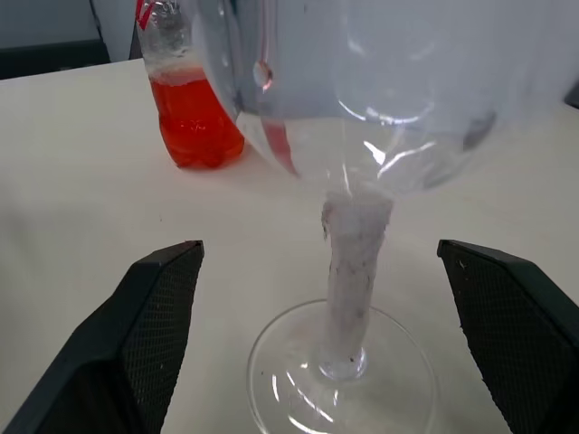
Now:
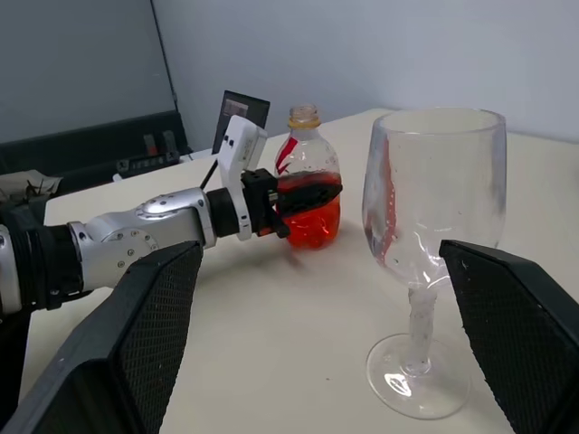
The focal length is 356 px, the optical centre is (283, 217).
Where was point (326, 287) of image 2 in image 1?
[210, 227]
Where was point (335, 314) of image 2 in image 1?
[214, 268]
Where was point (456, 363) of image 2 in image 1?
[412, 354]
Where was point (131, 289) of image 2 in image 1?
on the gripper
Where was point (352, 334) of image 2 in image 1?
[236, 304]
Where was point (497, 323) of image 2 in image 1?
on the gripper
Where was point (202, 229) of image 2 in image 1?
out of view
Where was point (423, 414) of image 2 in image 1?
out of view
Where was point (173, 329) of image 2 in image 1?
on the gripper
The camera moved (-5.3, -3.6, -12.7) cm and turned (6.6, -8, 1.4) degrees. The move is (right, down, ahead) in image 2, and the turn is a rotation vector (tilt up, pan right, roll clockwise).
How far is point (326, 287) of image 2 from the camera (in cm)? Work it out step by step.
In image 1: (210, 227)
Lens distortion: small
Corrected for the turn = (210, 227) rotated by (-6.6, 8, -1.4) degrees = (261, 269)
Parallax in x = 261 - 326 = -65 px
Pixels from centre = 261 - 283 = -22 px
Depth = (focal length * move right - pixels from centre * move ahead) / parallax = (356 * (-5.3) - (-22) * (-12.7)) / (-65) = (-1886.8 - 279.4) / (-65) = -2166.2 / (-65) = 33.3 cm
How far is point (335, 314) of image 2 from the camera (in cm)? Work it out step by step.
In image 1: (214, 268)
Lens distortion: small
Corrected for the turn = (214, 268) rotated by (-6.6, 8, -1.4) degrees = (265, 311)
Parallax in x = 265 - 335 = -70 px
Pixels from centre = 265 - 283 = -18 px
Depth = (focal length * move right - pixels from centre * move ahead) / parallax = (356 * (-5.3) - (-18) * (-12.7)) / (-70) = (-1886.8 - 228.6) / (-70) = -2115.4 / (-70) = 30.2 cm
